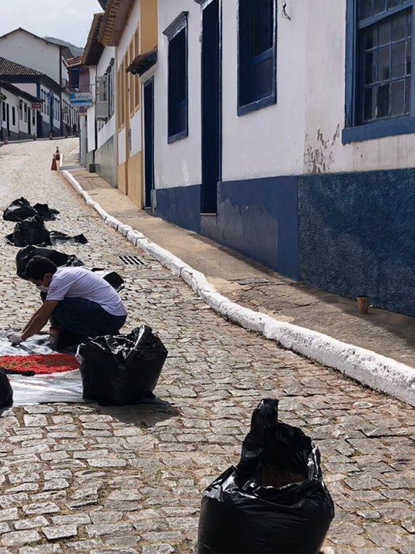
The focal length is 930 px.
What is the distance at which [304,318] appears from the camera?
852cm

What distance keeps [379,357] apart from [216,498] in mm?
3176

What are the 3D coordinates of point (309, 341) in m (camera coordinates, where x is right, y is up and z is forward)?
(0.81, -0.52, 7.47)

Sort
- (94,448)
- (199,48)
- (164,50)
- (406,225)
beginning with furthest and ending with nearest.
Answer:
(164,50)
(199,48)
(406,225)
(94,448)

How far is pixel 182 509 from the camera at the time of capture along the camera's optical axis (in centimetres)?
435

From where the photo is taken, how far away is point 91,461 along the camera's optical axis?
16.5ft

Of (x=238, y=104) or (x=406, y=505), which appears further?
(x=238, y=104)

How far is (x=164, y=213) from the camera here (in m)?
18.3

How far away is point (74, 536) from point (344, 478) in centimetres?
151

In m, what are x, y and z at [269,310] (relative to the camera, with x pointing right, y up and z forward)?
(0.59, -0.33, 9.04)

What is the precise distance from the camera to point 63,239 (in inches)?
544

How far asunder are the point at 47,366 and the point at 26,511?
2.92 metres

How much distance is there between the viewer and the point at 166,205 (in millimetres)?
18114

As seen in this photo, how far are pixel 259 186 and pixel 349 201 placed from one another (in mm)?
2679

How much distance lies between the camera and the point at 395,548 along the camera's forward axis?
3935 mm

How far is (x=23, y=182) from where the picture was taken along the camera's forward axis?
2823cm

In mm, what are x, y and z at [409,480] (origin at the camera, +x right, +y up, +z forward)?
(1015, -1027, 4757)

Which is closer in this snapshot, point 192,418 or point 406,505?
point 406,505

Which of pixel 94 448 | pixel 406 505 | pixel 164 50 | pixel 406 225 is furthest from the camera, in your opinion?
pixel 164 50

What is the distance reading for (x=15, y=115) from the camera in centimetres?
6857

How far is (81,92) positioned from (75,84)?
33818 millimetres

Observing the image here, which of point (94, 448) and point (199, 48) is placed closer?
point (94, 448)

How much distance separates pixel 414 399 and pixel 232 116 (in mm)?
7814
